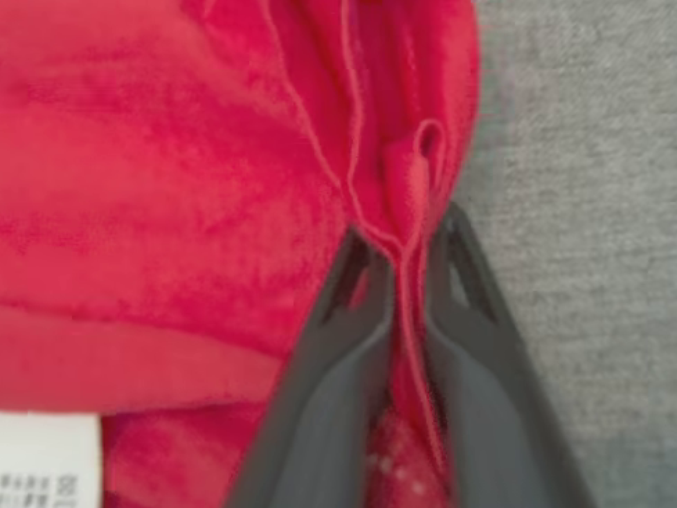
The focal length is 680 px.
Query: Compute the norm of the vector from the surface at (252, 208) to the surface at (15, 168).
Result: 4.3 cm
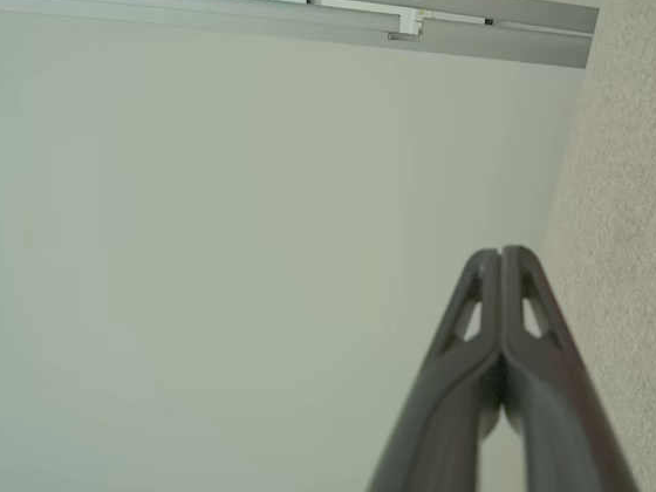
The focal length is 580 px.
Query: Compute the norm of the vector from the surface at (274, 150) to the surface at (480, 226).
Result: 29.7 cm
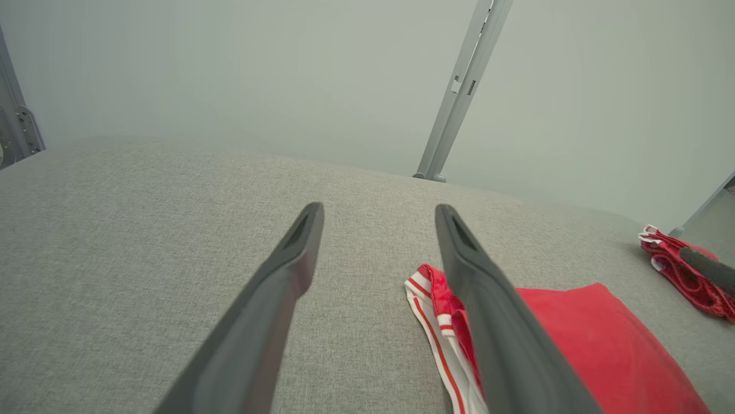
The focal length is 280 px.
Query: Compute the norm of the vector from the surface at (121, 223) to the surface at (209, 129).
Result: 49.9 cm
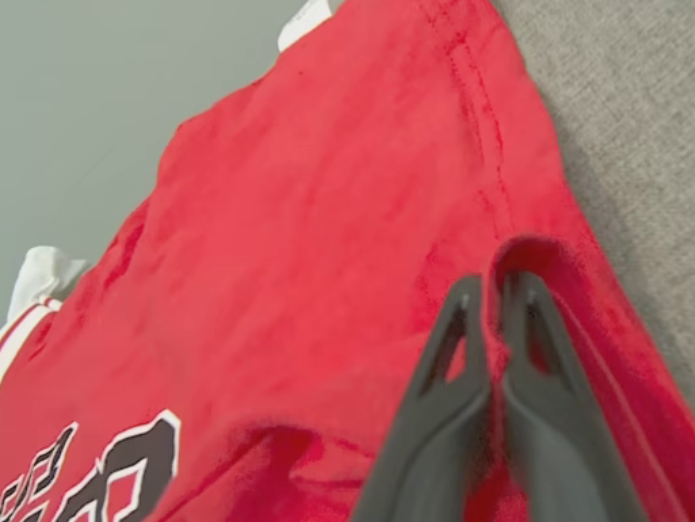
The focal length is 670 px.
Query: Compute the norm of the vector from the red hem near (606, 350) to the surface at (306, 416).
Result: 6.3 cm
